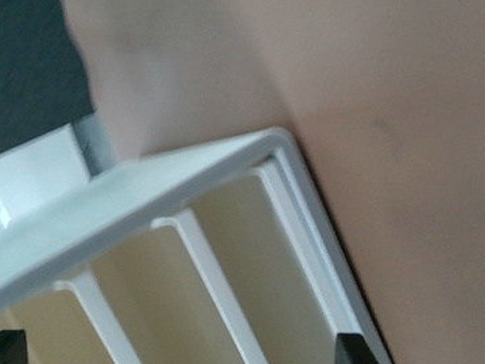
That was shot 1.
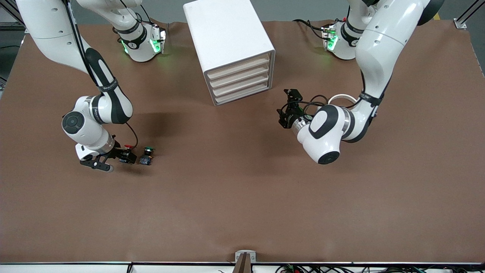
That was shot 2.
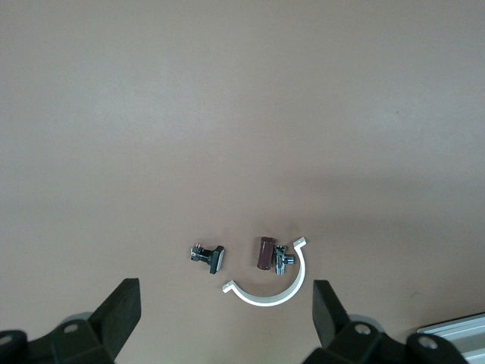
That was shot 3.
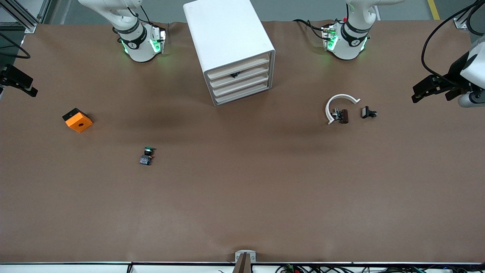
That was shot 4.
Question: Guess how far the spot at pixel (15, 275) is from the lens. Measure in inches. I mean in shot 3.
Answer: Roughly 24.7 inches.

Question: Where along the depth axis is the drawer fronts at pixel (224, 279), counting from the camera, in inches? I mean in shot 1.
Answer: Roughly 12.4 inches.

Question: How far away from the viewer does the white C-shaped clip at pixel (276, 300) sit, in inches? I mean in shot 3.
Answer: Roughly 24.0 inches.

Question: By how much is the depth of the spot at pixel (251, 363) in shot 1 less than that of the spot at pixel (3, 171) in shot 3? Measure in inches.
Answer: 10.3 inches.

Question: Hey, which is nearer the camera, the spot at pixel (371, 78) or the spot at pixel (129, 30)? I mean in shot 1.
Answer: The spot at pixel (371, 78).

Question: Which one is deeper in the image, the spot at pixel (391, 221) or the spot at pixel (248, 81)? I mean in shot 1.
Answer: The spot at pixel (248, 81).

